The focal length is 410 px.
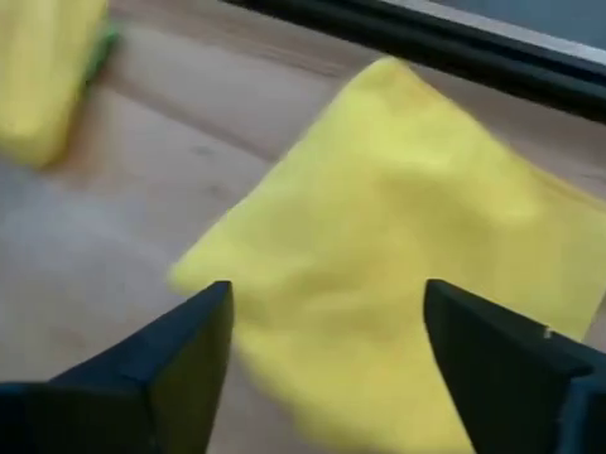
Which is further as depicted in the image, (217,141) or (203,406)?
(217,141)

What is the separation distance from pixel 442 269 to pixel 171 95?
20.8cm

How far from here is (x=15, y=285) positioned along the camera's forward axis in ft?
0.865

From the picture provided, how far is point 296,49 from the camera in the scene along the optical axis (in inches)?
10.58

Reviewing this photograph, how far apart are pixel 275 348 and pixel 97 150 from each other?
191mm

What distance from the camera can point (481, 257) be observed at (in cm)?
20.4

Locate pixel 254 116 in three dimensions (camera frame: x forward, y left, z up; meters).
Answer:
(0.262, 0.031, 0.071)

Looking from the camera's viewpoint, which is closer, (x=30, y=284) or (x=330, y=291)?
(x=330, y=291)

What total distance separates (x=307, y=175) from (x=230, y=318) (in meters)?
0.118

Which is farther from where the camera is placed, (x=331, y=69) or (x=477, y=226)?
(x=331, y=69)

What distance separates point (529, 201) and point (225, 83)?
196 millimetres

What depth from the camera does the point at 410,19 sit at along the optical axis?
242 mm

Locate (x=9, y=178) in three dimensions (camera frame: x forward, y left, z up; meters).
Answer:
(0.286, 0.209, 0.035)

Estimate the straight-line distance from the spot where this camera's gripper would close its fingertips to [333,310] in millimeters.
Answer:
79

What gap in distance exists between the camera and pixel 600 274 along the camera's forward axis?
195 millimetres

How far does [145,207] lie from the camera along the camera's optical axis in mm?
261

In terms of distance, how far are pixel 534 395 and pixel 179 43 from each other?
0.298 metres

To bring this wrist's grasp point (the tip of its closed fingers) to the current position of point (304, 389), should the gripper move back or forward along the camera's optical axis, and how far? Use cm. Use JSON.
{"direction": "forward", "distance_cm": 7.1}

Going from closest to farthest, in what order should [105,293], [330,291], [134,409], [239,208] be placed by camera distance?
[134,409] → [330,291] → [239,208] → [105,293]

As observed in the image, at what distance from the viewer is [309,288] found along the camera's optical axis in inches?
7.38

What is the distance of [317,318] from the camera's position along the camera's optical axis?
0.186m

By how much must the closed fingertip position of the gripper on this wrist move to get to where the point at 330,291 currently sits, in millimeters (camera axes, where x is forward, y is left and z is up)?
(77, -4, -11)

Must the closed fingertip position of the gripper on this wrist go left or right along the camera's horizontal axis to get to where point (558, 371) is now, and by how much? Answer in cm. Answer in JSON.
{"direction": "right", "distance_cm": 3.0}

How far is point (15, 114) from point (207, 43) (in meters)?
0.130

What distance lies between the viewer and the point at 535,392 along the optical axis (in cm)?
6.5

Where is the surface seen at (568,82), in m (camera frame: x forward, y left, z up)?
(0.217, -0.140, 0.076)

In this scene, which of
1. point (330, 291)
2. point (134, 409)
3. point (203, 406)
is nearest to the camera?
point (134, 409)
